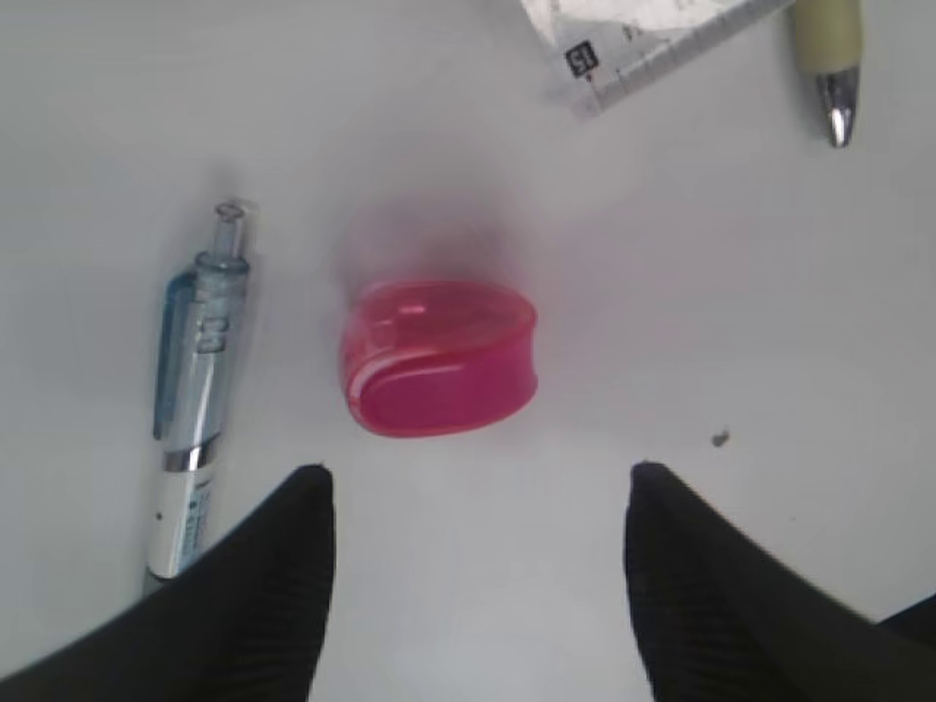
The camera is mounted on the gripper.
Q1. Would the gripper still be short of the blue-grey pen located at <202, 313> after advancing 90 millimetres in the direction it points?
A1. Nope

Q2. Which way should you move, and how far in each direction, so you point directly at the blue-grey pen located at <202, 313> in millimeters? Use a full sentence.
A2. Aligning the claw with the blue-grey pen located at <202, 313> in the gripper's own frame takes 58 millimetres to the left and 22 millimetres up.

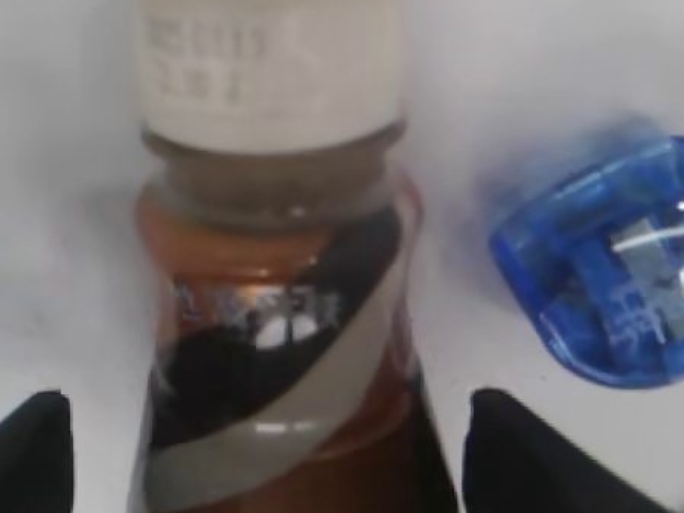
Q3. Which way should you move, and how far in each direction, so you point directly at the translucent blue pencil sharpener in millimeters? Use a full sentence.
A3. Aligning the claw with the translucent blue pencil sharpener in the gripper's own frame takes 53 millimetres to the right and 31 millimetres up.

